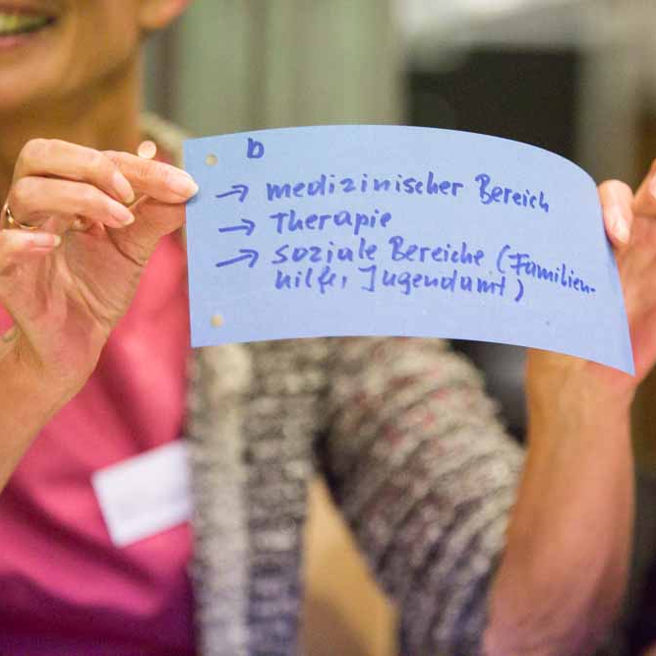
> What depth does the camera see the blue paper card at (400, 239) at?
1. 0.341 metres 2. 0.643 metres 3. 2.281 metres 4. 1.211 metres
2
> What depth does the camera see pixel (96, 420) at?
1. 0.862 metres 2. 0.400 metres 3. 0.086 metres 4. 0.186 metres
1
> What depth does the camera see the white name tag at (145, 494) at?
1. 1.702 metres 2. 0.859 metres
2
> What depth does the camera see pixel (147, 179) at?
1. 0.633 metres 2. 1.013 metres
1
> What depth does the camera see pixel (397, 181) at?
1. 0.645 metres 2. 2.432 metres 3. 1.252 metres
1
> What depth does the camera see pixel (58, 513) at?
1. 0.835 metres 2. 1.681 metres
1
